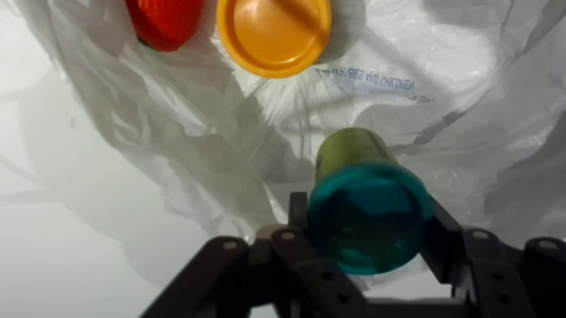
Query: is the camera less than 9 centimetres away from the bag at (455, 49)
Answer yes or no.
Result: No.
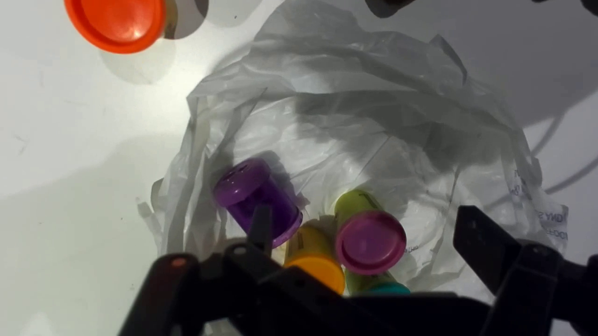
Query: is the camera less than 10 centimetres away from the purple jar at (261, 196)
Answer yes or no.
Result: No.
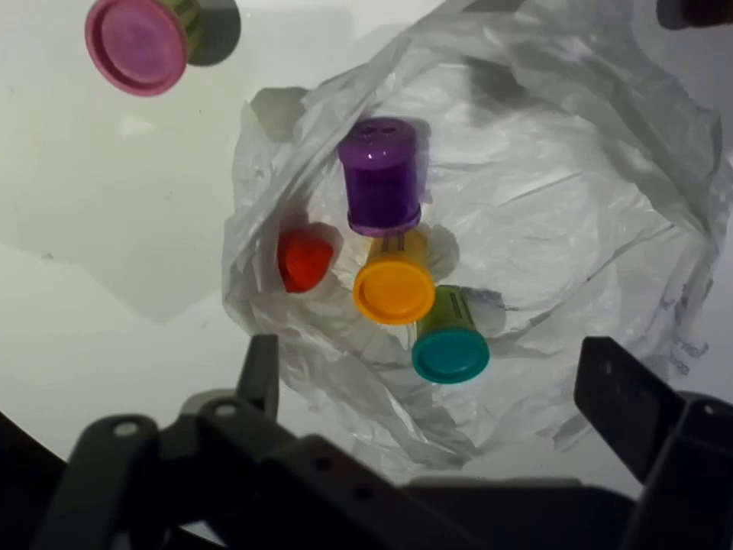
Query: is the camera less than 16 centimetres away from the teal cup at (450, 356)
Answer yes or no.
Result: No.
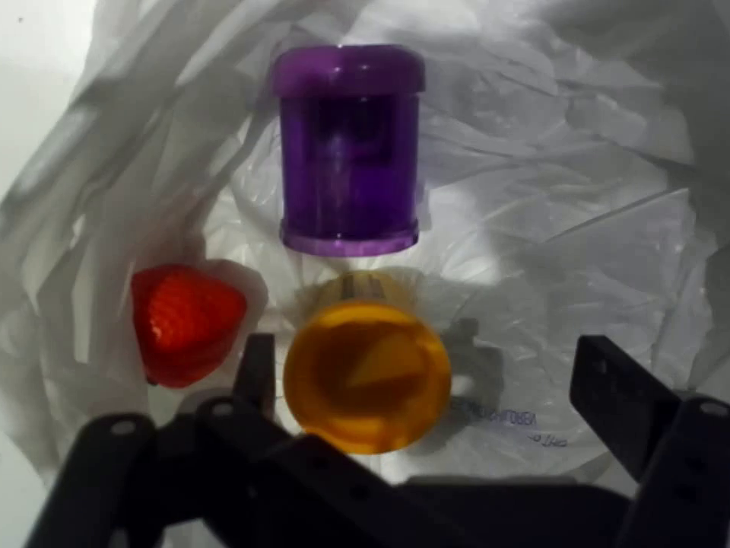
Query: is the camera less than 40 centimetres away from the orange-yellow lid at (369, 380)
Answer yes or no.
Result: Yes.
